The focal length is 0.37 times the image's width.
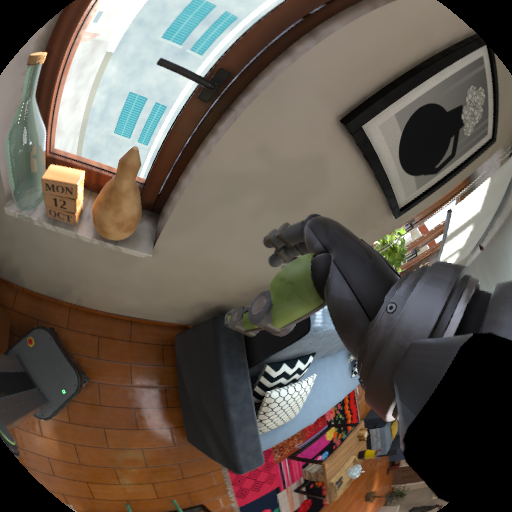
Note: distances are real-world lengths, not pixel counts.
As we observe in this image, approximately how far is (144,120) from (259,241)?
5533 millimetres

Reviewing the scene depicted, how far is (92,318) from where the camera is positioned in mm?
828

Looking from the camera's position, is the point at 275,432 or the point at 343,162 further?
the point at 275,432

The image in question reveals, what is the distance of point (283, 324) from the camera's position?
99 mm

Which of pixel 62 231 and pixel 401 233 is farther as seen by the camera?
pixel 401 233

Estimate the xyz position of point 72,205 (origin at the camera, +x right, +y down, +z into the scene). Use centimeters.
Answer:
(-40.9, -11.3, 26.8)

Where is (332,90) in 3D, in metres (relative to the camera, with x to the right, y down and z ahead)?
(0.117, -0.253, 0.193)

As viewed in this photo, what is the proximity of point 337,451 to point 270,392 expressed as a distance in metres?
1.29

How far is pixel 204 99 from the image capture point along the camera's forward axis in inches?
10.70

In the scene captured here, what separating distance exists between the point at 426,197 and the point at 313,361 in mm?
1399

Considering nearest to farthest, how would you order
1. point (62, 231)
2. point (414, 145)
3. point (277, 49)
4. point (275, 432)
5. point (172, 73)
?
1. point (277, 49)
2. point (414, 145)
3. point (62, 231)
4. point (275, 432)
5. point (172, 73)

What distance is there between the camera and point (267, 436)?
730 millimetres

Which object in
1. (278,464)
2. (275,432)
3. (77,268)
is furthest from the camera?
(278,464)

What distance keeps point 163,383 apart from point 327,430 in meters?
1.97

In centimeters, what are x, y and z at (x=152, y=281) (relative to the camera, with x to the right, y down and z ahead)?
(-37.8, 9.3, 61.6)

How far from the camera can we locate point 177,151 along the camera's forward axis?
367mm

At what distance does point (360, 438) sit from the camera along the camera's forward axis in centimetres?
110.6

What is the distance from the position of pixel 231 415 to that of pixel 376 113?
1005 mm

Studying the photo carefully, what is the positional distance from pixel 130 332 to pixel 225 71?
4.451 ft

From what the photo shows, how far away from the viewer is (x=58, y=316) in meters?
0.65

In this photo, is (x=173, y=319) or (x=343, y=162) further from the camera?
(x=173, y=319)

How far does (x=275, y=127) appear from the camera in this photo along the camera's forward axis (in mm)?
250

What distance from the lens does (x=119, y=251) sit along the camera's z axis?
404mm
